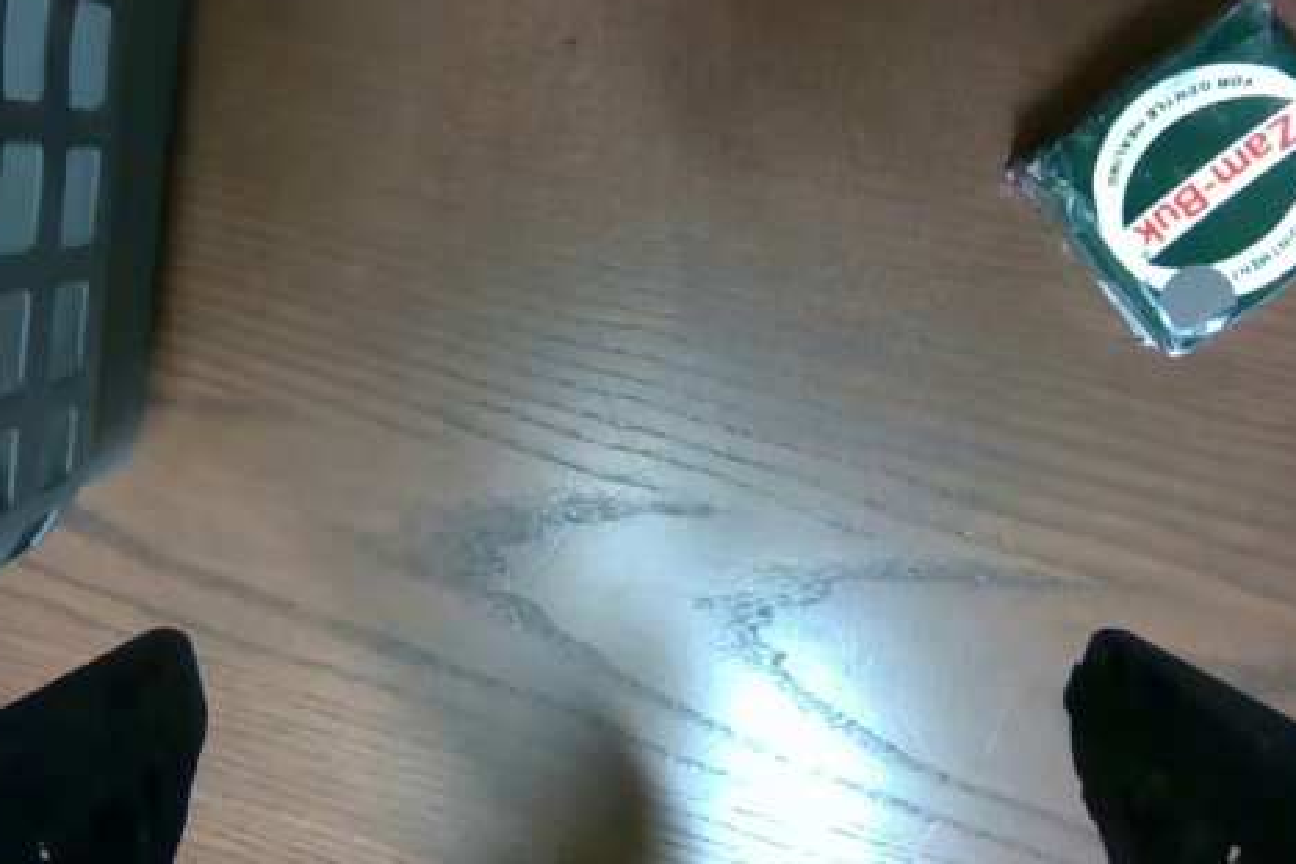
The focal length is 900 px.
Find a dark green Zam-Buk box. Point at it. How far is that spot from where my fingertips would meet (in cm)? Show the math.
Where the fingertips would meet: pixel (617, 685), depth ≈ 9.5 cm
Dark green Zam-Buk box: pixel (1219, 175), depth ≈ 21.6 cm
Ahead = object depth − fingertip depth = 21.6 − 9.5 = 12.1 cm
Right of the fingertips ≈ 14.5 cm
Down from the fingertips ≈ -8.0 cm
Total distance = √(ahead² + right² + down²) = √(12.1² + 14.5² + (-8.0)²) = 20.5 cm
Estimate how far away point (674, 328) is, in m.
0.270
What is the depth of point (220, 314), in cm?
29.3
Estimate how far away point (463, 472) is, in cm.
28.9
